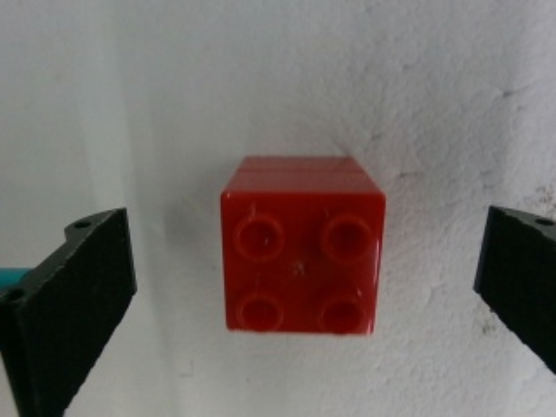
(1) From the camera, how far is the spot at (146, 282)?
Solution: Close to 12.5cm.
(2) What's the z-distance of the red four-stud brick near (301, 254) from the camera?
Solution: I'd say 8.0cm.
(3) Work out how far the spot at (51, 233) is from the camera's viewpoint.
Solution: Around 12.0cm.
(4) What's the range from the camera to the spot at (430, 191)?
Solution: That's 11.4cm.
(5) Which sits in front relative to the camera, the spot at (529, 125) or the spot at (350, 277)?
Solution: Pretty sure it's the spot at (350, 277).
(6) between the spot at (282, 183) and the spot at (6, 235) which is further from camera
Solution: The spot at (6, 235), by depth.
(7) Using depth, how far is the spot at (529, 125) from the red four-stud brick near (301, 254)?
Solution: 7.9cm
(8) How distant is the spot at (430, 191) from the spot at (350, 277)?
Solution: They're about 4.9cm apart.
